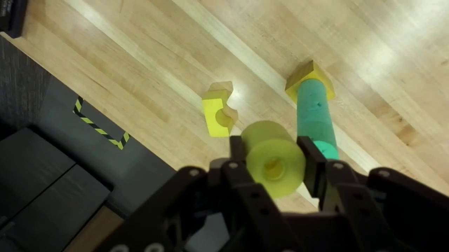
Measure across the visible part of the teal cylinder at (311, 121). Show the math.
True span ≈ 3.5 cm
Opposite edges: (297, 124), (330, 117)
Span in the image = √((330 - 297)² + (124 - 117)²) = 34 px
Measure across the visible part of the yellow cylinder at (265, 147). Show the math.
True span ≈ 4.9 cm
Opposite edges: (249, 125), (295, 189)
Span in the image = √((295 - 249)² + (189 - 125)²) = 79 px
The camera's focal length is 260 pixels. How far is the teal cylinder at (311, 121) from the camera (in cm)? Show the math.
Distance from the camera = focal length · true span / span in the image = 260 · 3.5 / 34 = 26.8 cm
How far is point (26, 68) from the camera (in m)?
1.95
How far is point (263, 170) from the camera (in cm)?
14.9
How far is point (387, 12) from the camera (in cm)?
33.7
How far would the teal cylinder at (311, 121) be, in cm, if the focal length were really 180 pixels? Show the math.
Distance from the camera = focal length · true span / span in the image = 180 · 3.5 / 34 = 18.5 cm
